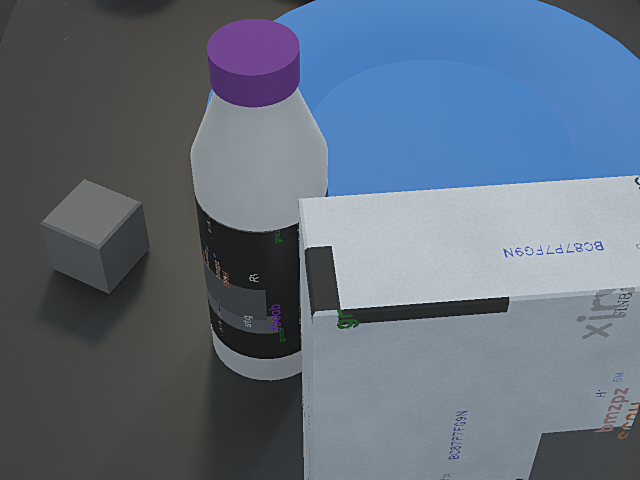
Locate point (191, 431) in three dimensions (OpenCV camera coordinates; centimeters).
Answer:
(-5.1, 7.7, 41.2)

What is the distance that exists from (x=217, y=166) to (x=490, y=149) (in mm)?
209

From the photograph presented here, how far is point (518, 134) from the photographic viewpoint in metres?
0.527

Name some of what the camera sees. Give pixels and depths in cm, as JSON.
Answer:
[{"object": "bottle", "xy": [255, 195], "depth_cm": 35.0}]

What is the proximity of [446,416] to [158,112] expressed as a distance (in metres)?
0.316

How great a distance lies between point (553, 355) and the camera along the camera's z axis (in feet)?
0.850

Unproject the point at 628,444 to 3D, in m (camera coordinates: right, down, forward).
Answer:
(0.122, 0.081, 0.409)

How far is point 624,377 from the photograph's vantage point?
0.885 feet

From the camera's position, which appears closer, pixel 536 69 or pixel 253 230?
pixel 253 230

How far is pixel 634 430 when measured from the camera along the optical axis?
1.355 feet

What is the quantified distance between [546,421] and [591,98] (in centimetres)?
29.3

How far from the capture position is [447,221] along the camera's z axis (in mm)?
257

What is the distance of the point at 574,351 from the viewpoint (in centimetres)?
25.9

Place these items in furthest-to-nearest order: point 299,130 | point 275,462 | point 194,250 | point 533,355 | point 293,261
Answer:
point 194,250, point 275,462, point 293,261, point 299,130, point 533,355

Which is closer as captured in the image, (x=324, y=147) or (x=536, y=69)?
(x=324, y=147)

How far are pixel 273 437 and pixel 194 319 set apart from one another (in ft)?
0.229

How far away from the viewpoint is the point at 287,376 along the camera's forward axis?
430 millimetres

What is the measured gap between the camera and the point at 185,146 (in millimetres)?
526
